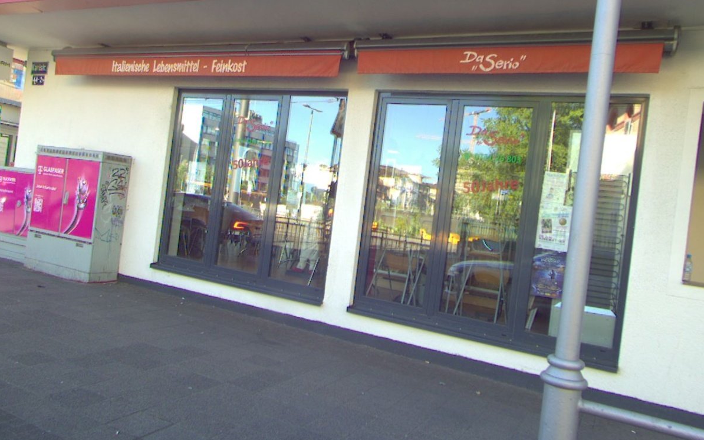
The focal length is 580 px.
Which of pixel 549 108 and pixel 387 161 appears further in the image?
pixel 387 161

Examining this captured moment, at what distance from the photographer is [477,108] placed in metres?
6.10

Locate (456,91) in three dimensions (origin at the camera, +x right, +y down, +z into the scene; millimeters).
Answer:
(1068, -1278, 6037)

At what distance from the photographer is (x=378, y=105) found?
255 inches

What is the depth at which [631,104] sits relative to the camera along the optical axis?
17.7 feet

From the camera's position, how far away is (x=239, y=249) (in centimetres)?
1239

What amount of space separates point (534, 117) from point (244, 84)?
352 cm

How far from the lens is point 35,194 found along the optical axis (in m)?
8.17

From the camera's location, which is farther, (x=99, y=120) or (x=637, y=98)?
(x=99, y=120)

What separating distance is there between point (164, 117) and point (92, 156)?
3.54 ft

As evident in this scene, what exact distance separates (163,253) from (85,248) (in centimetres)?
102

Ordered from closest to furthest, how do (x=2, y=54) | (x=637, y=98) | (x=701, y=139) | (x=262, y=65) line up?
1. (x=701, y=139)
2. (x=637, y=98)
3. (x=262, y=65)
4. (x=2, y=54)

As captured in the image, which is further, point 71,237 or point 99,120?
point 99,120

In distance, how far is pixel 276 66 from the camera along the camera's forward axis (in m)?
6.56

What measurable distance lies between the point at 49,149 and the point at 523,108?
6.38 metres

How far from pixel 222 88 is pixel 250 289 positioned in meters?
2.51

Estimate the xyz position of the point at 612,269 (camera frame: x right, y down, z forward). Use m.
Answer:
(2.39, 0.44, 5.52)

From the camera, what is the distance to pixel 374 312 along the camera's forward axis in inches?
252

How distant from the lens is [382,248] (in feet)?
23.2

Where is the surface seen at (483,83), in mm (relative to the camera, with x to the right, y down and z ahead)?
(1323, -1329, 5930)

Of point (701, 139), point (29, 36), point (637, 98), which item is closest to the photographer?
point (701, 139)

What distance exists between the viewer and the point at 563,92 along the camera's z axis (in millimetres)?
5578

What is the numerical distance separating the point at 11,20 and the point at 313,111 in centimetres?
790
